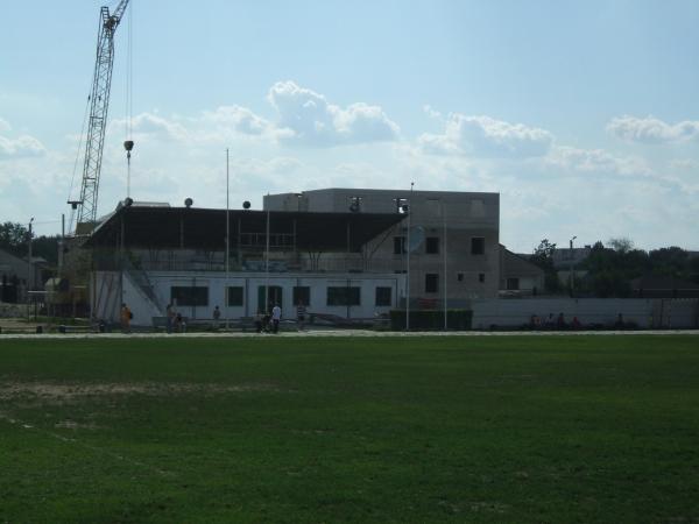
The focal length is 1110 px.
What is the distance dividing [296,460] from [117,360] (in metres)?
24.9

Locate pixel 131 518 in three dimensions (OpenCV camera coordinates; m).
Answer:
(-2.70, 3.18, 13.73)

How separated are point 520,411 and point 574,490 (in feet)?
29.5

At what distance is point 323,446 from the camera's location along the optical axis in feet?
62.9

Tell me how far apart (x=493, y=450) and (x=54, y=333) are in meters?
51.5

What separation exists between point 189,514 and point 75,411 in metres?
11.0

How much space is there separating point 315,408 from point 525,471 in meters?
8.81

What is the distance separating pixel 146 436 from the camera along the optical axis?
20375 millimetres

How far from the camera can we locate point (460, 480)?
53.7ft

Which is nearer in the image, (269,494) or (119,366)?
(269,494)

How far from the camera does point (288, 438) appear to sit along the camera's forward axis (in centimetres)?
2020

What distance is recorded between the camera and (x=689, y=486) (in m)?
16.4

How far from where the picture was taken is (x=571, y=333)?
73.1 m

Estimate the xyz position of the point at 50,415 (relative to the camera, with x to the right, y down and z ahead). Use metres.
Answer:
(-6.33, 3.24, 23.50)

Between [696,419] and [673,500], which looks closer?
[673,500]

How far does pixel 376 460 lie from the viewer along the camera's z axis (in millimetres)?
17875

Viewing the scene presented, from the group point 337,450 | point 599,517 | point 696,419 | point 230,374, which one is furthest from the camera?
point 230,374

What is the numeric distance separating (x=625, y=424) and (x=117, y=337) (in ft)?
141

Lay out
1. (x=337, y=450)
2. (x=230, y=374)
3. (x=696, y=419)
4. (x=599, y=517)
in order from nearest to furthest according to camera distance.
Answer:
(x=599, y=517), (x=337, y=450), (x=696, y=419), (x=230, y=374)

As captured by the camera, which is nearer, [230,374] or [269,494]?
[269,494]

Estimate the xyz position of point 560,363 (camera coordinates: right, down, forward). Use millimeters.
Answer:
(7937, 3827, 41656)

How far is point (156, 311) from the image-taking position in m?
76.4

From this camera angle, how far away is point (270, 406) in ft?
83.6
